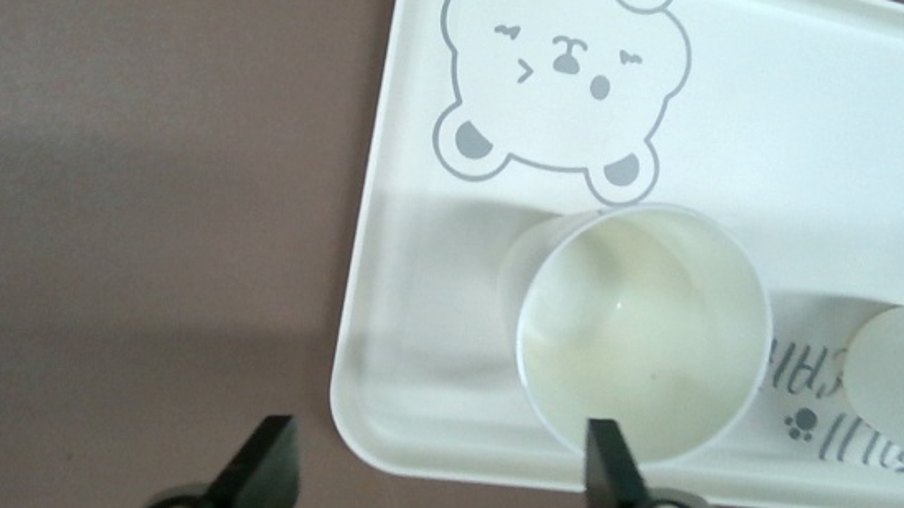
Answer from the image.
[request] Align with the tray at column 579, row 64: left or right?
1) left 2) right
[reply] 2
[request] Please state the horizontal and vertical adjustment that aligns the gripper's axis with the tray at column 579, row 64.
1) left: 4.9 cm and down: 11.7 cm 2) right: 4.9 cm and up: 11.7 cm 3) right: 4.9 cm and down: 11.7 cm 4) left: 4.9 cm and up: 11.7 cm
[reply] 2
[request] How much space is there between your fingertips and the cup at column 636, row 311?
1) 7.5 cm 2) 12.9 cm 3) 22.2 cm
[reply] 2
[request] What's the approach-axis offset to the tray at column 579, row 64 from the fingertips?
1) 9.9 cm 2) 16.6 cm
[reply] 1
